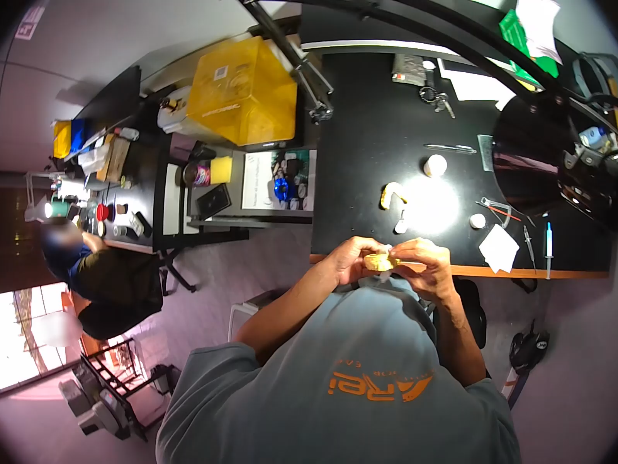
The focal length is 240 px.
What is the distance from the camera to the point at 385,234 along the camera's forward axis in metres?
0.543

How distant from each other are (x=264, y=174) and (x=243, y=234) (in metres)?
0.758

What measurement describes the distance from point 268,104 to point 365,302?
25.92 inches

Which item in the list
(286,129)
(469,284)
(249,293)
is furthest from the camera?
(249,293)

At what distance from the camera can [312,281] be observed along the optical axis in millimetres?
423

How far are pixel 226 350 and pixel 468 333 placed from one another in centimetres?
42.3

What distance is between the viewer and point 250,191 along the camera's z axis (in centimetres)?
83.8

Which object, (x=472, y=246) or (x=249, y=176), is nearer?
(x=472, y=246)

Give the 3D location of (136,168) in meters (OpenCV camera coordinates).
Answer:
(-0.740, -0.279, 0.793)

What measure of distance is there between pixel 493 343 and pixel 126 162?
7.819 ft

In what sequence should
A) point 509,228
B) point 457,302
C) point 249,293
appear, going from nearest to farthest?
point 457,302
point 509,228
point 249,293

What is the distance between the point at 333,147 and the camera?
1.903 feet

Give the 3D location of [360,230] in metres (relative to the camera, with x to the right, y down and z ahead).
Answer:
(0.125, -0.005, 0.566)

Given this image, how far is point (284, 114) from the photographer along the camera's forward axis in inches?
26.69

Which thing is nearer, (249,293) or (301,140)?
(301,140)

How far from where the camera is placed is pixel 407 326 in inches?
13.79

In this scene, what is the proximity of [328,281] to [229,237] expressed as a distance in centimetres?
118.3

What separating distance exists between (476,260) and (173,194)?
109.0 cm

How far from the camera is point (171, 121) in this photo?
0.619 meters

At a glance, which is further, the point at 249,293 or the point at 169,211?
the point at 249,293

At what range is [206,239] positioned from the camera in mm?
1486

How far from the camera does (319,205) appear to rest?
23.25 inches

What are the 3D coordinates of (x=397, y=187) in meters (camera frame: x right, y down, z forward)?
(0.210, -0.107, 0.530)
